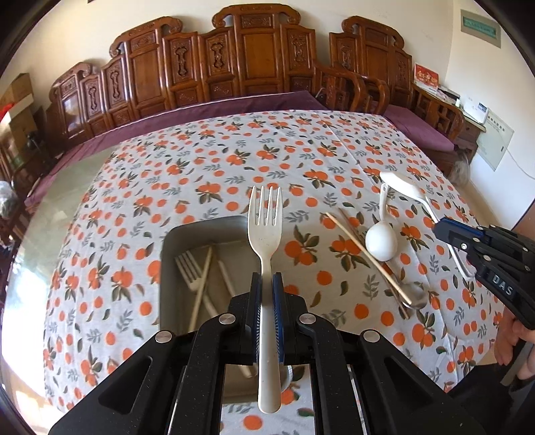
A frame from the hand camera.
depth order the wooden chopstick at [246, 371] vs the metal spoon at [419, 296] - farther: the metal spoon
